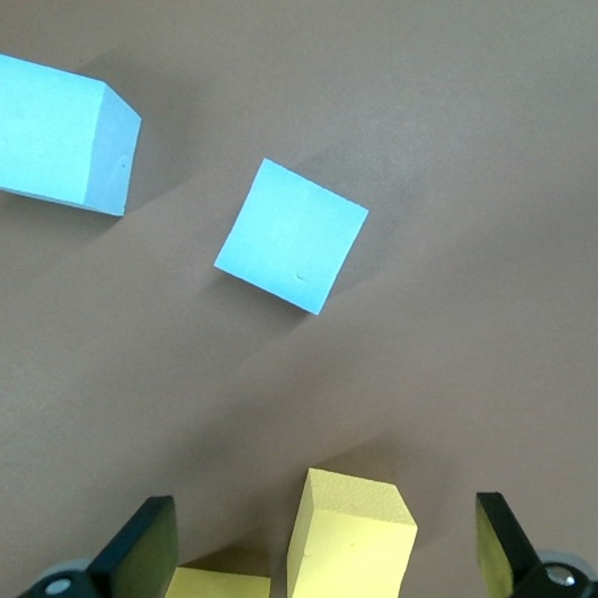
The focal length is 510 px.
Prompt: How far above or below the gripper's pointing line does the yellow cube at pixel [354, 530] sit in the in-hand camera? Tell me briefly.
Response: Nudge it 2.8 inches down.

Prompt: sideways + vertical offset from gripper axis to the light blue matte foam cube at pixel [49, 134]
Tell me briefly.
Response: The offset is 5.4 inches to the left and 5.4 inches up.

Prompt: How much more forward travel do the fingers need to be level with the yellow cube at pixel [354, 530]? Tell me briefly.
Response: Still 4.2 inches.

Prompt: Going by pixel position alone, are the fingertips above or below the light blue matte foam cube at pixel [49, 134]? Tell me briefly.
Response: The fingertips appear below the light blue matte foam cube at pixel [49, 134] in the photo.

